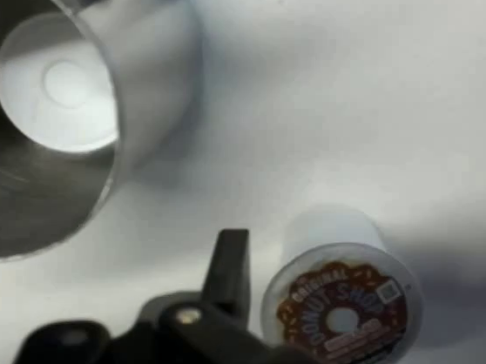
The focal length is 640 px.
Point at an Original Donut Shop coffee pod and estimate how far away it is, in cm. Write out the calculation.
Position in the image: (342, 297)
Edge pixels: (285, 264), (420, 323)
Size in pixels = √((420 - 285)² + (323 - 264)²) = 147 px
True size ≈ 4.6 cm
Distance = focal length · true size / size in pixels = 640 · 4.6 / 147 = 20.0 cm
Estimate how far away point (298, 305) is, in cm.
18.8
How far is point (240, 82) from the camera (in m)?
0.213
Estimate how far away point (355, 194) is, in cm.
22.7
